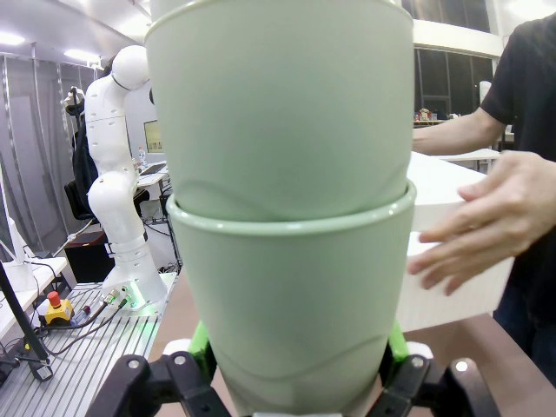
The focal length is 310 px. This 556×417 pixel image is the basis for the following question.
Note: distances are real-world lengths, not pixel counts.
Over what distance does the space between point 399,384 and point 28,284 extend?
107.6 cm

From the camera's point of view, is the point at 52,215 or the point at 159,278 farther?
the point at 52,215

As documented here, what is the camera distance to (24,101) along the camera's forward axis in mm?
2731

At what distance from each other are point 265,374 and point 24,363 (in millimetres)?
922

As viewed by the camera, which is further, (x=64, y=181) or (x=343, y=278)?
(x=64, y=181)

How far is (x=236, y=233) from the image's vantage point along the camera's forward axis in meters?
0.067

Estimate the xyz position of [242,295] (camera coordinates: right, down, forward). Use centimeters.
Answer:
(-0.8, 1.8, 7.2)

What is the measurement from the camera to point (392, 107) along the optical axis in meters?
0.063

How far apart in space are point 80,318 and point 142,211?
5.951 feet

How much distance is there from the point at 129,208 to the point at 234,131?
31.32 inches

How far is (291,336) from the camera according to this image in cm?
7.5

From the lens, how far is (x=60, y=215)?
141.37 inches

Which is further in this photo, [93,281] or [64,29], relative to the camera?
[64,29]

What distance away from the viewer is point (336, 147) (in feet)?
0.199

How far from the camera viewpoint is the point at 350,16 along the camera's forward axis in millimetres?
51

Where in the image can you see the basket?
[434,306]

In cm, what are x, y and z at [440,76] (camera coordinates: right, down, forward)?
(330.9, -294.2, 531.7)

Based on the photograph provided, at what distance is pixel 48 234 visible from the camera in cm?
328.0
